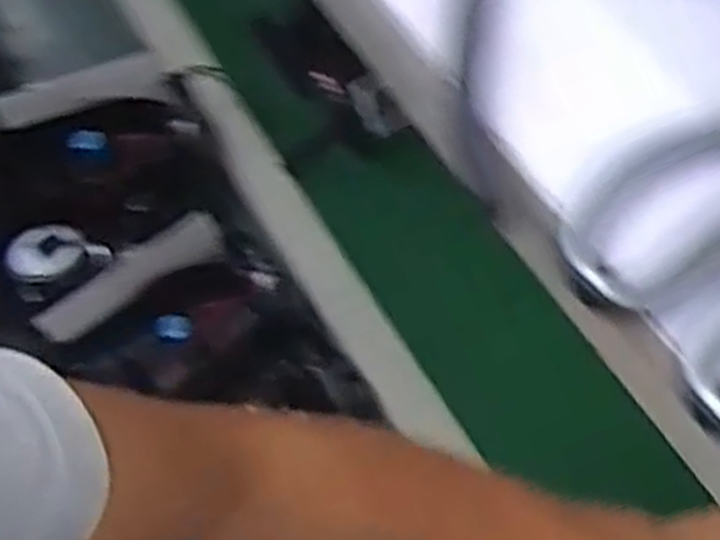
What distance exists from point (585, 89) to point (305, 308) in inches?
21.26

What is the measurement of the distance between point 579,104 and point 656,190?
4.6 cm

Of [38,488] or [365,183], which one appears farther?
[365,183]

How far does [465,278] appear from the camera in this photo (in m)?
0.889

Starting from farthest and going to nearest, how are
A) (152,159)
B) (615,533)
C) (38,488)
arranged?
(152,159) → (615,533) → (38,488)

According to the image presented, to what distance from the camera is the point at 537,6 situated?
27.4 cm

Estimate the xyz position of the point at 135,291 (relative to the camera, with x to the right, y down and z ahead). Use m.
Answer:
(-0.166, 0.016, 0.800)

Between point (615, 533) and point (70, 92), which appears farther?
point (70, 92)

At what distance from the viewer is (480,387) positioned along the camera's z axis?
0.906 meters

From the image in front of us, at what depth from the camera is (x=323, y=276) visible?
846 millimetres

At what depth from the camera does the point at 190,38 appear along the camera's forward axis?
3.986 feet

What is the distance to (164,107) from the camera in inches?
36.24

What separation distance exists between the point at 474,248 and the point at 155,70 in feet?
1.058

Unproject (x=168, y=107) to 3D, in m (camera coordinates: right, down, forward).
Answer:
(-0.165, -0.147, 0.921)

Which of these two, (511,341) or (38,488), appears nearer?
(38,488)

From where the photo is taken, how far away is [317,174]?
885mm

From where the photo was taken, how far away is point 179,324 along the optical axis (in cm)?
74.6

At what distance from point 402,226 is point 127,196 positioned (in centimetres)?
23.1

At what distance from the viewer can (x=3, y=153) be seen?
889mm

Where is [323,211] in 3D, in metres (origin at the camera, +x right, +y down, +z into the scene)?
(-0.029, -0.053, 0.889)

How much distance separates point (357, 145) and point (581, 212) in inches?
25.48

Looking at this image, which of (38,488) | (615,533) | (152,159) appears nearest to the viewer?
(38,488)

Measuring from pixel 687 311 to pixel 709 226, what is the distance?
0.078 ft
